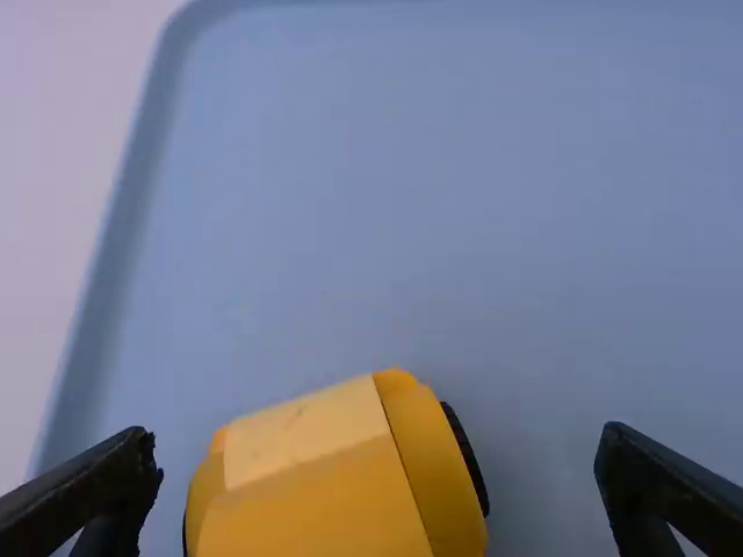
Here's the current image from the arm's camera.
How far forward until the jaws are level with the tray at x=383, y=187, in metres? 0.084 metres from the fingertips.
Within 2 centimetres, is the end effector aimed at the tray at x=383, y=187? No.
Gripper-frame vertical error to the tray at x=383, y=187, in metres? It's 0.034 metres up in the gripper's frame.
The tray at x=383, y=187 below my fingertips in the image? No.
